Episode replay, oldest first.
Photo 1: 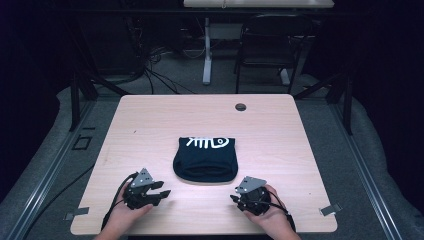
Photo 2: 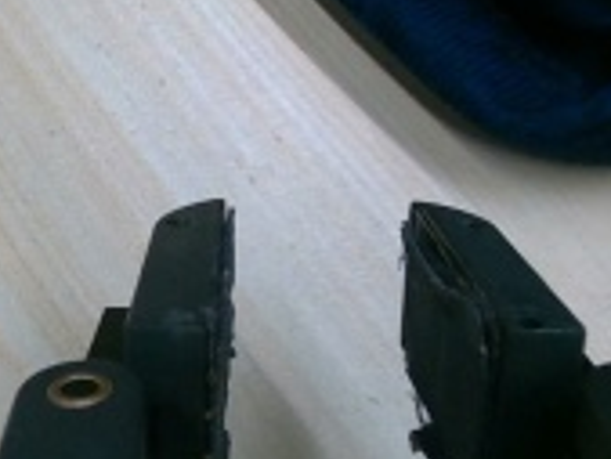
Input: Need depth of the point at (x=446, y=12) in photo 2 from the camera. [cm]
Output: about 15.7 centimeters
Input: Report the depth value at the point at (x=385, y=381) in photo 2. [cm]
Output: about 13.9 centimeters
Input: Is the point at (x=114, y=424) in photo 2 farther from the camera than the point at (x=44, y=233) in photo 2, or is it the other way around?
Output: the point at (x=44, y=233) in photo 2
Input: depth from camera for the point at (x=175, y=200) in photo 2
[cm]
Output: about 14.4 centimeters
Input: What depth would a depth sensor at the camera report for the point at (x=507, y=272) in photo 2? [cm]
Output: about 8.4 centimeters
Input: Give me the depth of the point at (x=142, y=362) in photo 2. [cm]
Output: about 7.3 centimeters
